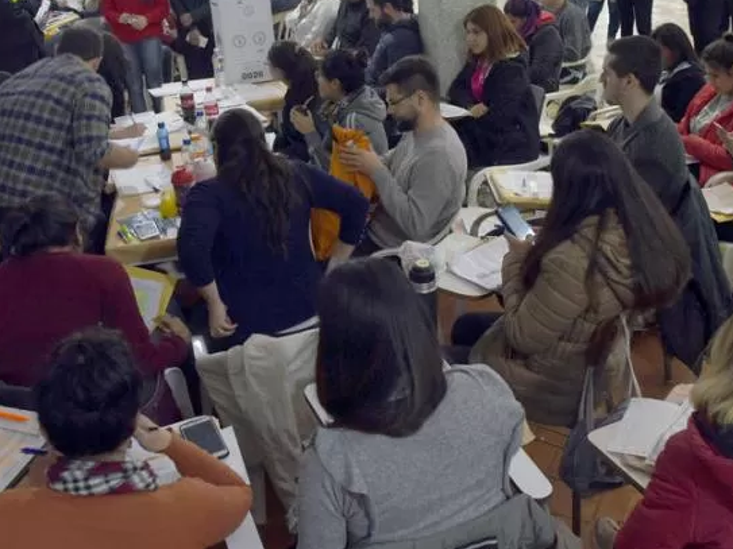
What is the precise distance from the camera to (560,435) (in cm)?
335

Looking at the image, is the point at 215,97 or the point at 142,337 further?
the point at 215,97

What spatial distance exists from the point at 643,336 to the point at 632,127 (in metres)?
1.02

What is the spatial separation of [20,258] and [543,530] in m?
1.70

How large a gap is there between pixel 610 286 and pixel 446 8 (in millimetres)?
3507

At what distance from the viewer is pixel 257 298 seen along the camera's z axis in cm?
310

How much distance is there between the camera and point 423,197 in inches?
145

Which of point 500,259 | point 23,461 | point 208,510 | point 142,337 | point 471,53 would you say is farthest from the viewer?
point 471,53

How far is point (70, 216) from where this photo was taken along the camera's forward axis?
2712 millimetres

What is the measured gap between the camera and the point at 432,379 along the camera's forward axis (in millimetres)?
1842

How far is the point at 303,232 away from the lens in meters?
3.10

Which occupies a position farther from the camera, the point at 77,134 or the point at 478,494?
the point at 77,134

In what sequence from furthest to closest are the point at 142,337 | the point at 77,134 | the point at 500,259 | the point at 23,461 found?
the point at 77,134, the point at 500,259, the point at 142,337, the point at 23,461

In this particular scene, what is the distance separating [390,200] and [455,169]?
0.29 m

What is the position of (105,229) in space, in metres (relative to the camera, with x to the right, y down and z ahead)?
(-1.22, -0.21, 4.27)

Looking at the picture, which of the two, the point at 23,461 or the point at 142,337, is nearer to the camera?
the point at 23,461

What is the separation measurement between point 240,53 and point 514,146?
216 cm

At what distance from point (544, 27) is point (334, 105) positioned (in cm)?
185

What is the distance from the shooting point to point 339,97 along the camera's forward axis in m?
4.25

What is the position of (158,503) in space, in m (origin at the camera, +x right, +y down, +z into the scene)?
(-0.40, 0.44, 1.78)

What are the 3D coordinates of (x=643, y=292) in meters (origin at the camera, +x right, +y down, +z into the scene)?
(0.81, 0.05, 2.67)

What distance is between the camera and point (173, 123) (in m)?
5.11

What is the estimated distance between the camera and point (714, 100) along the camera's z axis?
4.36 meters
